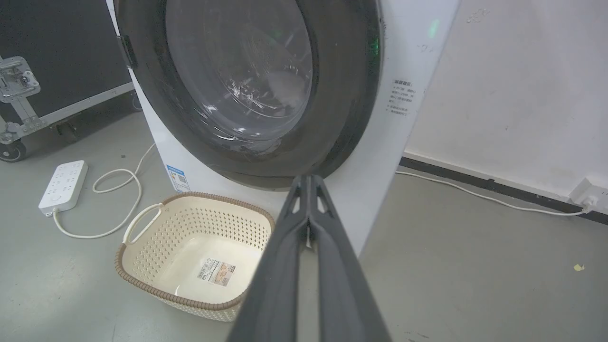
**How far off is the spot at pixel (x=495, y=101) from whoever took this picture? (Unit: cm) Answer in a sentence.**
The spot at pixel (x=495, y=101) is at a depth of 70.8 cm.

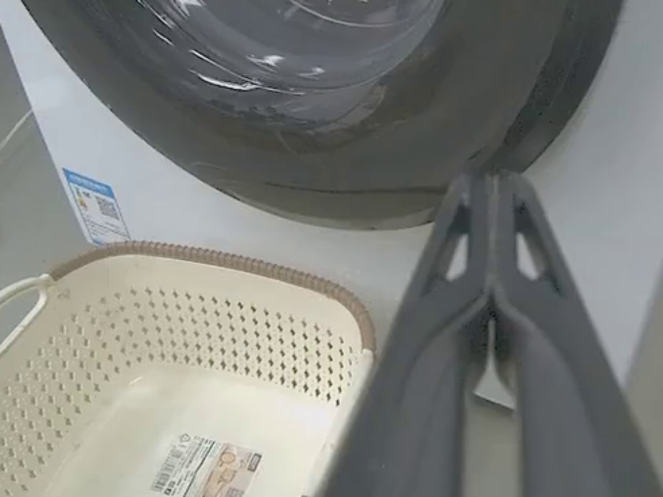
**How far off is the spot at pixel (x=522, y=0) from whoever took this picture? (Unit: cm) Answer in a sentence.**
The spot at pixel (x=522, y=0) is at a depth of 30.9 cm.

